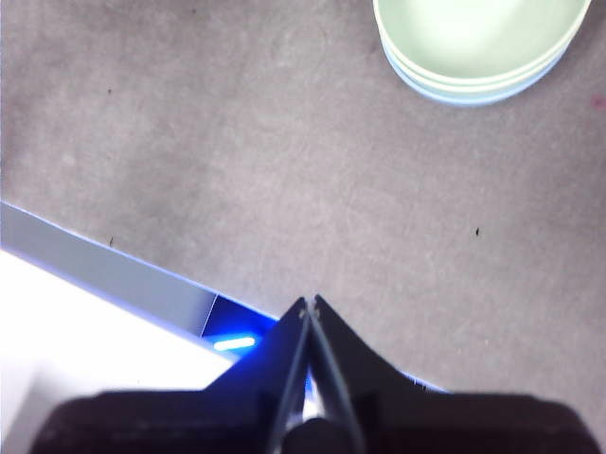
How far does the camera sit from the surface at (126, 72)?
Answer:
The depth is 44.9 cm.
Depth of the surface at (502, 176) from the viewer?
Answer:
34.5 cm or so.
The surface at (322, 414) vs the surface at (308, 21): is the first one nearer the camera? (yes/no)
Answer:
Yes.
